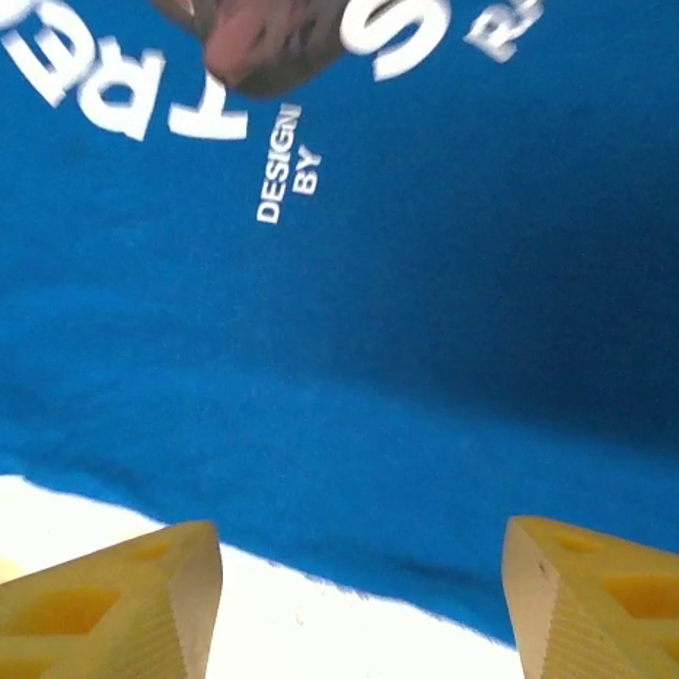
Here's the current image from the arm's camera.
Counting only the direction the gripper points, the blue t-shirt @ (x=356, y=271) is ahead of the jaw tips by 90 mm.
Centering the claw on the blue t-shirt means moving it 0 mm left and 16 mm up.
